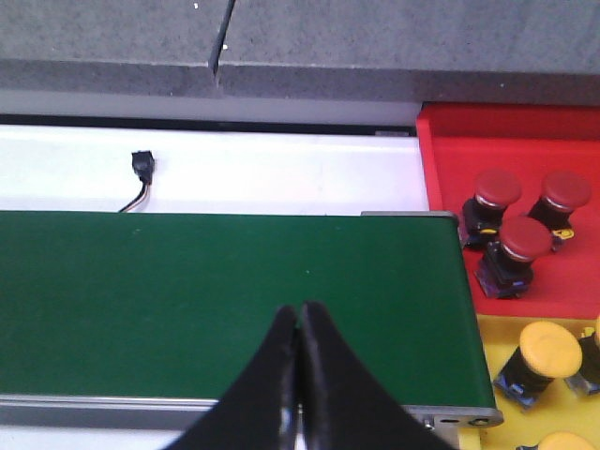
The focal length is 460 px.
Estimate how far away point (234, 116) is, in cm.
53.8
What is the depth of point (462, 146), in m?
0.520
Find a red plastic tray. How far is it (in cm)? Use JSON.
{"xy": [530, 141], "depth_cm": 52.3}
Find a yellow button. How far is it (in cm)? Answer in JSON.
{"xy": [550, 351], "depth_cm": 29.8}
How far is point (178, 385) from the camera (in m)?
0.297
